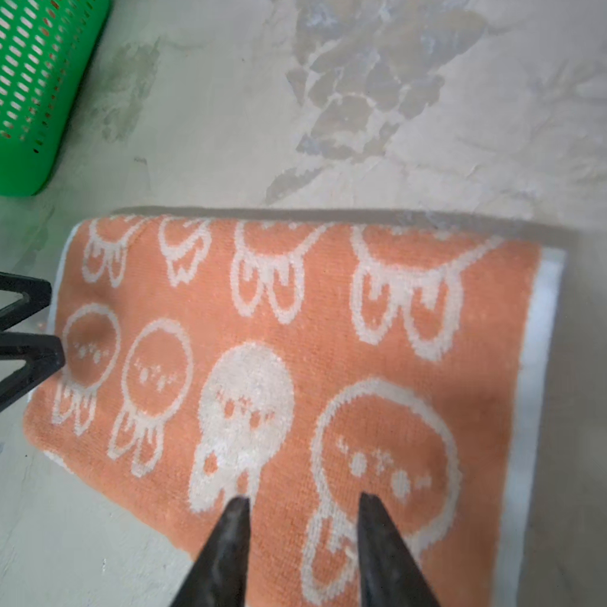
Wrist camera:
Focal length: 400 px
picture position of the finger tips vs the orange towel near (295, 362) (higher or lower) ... lower
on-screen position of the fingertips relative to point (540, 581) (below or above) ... above
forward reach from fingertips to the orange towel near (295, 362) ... 6.3 cm
